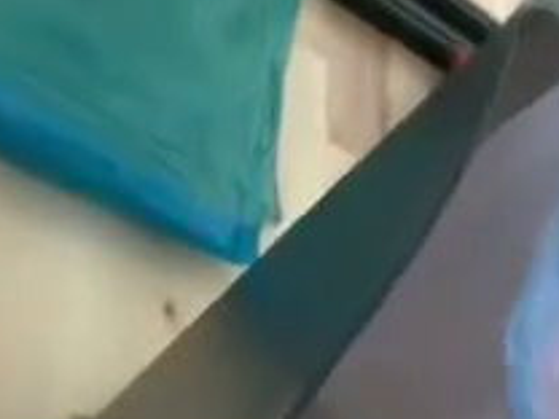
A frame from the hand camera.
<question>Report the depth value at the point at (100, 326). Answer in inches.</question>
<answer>about 15.1in</answer>
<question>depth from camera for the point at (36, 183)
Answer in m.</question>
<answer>about 0.400m</answer>
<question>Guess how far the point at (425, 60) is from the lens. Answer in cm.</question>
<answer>about 64.9cm</answer>
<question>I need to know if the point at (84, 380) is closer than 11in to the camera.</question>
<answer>nope</answer>
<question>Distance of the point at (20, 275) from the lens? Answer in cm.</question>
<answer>about 37.5cm</answer>
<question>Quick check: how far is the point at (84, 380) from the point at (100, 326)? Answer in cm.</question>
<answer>about 2.6cm</answer>
